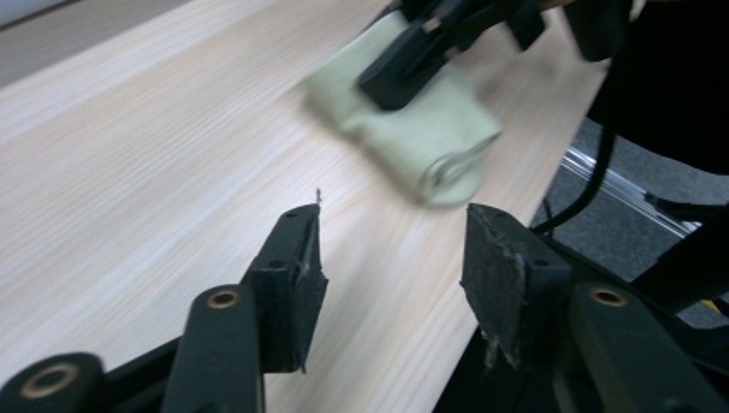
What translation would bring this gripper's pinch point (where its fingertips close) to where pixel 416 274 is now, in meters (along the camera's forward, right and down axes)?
(0.042, 0.012, 0.021)

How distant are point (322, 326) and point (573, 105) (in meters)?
0.214

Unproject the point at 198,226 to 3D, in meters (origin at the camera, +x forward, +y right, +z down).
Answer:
(0.145, -0.065, 0.008)

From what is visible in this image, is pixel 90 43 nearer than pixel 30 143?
No

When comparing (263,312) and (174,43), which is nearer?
(263,312)

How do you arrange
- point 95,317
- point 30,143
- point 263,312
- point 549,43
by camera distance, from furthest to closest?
point 549,43 → point 30,143 → point 95,317 → point 263,312

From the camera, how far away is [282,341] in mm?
63

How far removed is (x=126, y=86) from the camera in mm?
171

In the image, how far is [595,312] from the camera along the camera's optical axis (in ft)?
0.200

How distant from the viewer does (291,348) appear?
0.063m

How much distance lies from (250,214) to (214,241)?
0.059 feet

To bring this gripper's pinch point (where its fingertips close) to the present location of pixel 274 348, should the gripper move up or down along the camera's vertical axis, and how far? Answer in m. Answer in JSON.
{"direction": "down", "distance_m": 0.016}

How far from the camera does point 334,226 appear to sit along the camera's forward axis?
159 millimetres

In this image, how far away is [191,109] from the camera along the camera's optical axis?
173mm

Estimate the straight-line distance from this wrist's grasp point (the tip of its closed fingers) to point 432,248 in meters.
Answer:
0.055

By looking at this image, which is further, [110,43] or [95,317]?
[110,43]

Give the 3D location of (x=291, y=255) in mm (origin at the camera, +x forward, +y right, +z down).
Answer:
(67, -13, 9)

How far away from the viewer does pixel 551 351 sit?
72 millimetres

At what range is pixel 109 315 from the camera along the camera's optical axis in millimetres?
123

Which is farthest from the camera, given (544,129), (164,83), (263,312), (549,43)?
(549,43)

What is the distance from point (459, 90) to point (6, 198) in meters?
0.199

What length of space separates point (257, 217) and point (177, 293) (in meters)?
0.040

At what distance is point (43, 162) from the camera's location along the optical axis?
144 mm

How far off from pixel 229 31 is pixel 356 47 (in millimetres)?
79

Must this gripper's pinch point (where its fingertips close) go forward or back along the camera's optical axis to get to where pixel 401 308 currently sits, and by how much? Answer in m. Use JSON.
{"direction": "forward", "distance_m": 0.033}

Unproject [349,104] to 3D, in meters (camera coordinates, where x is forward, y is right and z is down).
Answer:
(0.181, -0.007, -0.050)

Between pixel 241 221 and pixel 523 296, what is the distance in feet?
0.374
